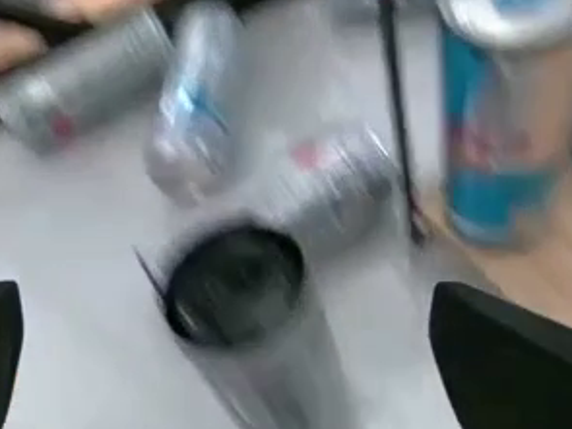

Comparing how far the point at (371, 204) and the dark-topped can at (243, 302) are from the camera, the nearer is the dark-topped can at (243, 302).
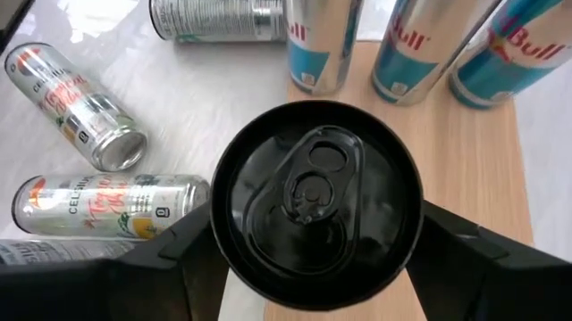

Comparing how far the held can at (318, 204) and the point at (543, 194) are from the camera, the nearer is the held can at (318, 204).
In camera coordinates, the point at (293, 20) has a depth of 18 cm.
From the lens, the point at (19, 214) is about 24 cm away.
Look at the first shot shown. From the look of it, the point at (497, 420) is 10 cm from the camera.
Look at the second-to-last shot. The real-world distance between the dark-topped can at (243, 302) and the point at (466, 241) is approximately 16 cm.
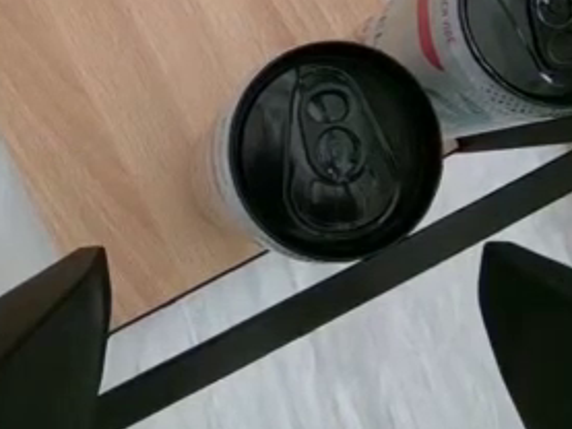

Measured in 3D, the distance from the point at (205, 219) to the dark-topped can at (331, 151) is 16 cm.
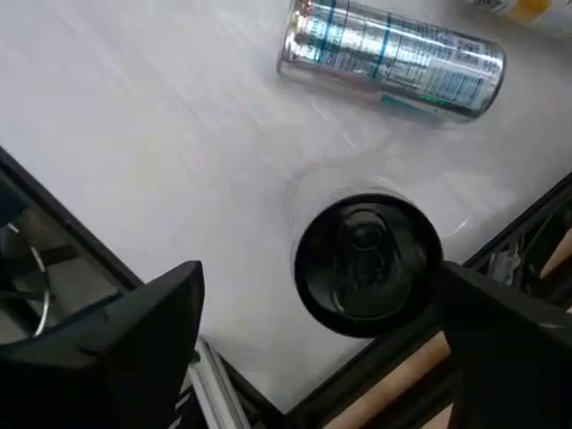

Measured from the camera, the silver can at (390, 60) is 23 cm away.
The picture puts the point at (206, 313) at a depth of 30 cm.
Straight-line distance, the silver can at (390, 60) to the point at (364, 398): 26 cm.
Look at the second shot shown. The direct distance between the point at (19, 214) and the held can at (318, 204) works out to 29 cm.
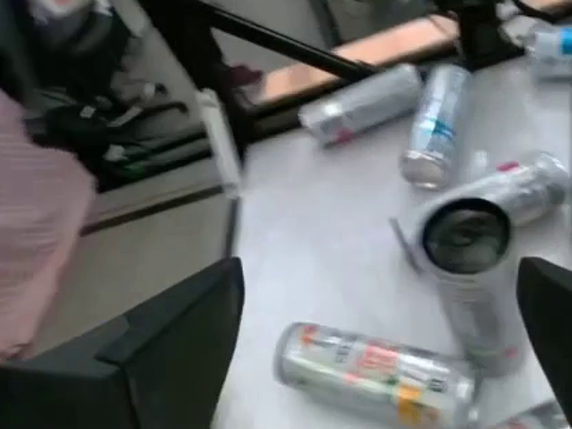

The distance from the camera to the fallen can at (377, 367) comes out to 32 cm.
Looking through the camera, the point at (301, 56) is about 57 cm away.
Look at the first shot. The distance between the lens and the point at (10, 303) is 9 cm.
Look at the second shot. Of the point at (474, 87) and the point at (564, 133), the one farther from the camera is the point at (564, 133).
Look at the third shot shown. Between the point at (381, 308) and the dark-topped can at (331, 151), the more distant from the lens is the point at (381, 308).
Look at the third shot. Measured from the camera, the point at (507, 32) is 18 cm away.
